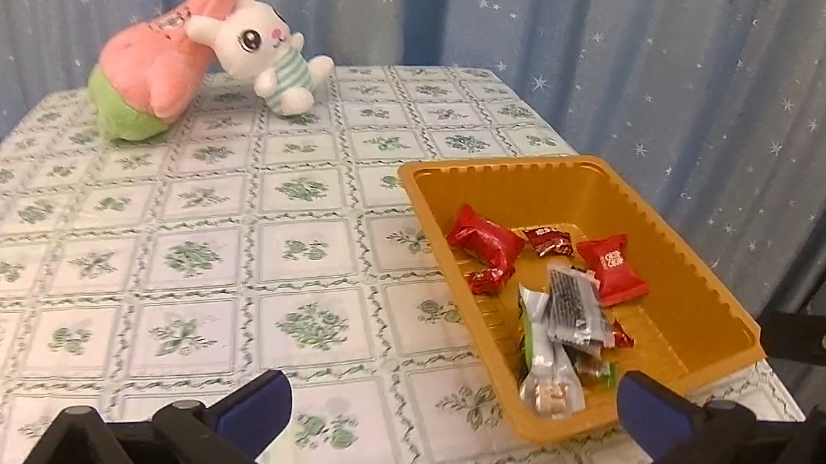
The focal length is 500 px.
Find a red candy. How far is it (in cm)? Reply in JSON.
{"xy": [619, 285], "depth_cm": 41.3}
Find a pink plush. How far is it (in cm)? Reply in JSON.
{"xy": [147, 64], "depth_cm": 45.4}
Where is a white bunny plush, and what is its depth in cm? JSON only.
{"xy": [255, 46], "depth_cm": 51.9}
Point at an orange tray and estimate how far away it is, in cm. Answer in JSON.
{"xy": [693, 333], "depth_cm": 36.6}
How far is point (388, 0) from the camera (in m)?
0.717
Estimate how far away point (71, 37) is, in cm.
72.5
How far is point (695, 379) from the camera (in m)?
0.281
